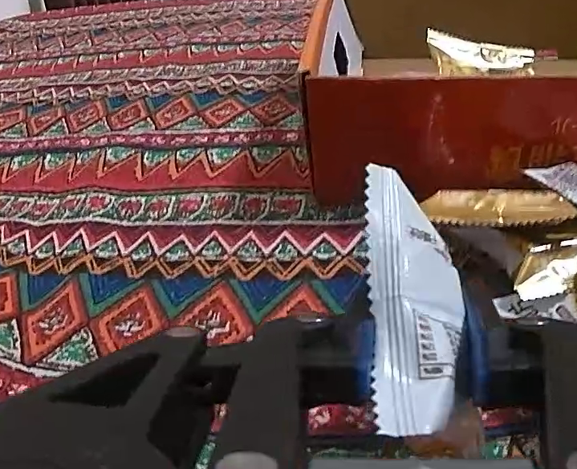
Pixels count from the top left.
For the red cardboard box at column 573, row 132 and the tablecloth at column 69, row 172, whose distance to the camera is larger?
the tablecloth
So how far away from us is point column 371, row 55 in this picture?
0.481 meters
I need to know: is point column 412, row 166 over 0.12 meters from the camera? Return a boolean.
true
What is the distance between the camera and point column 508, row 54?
0.305 meters
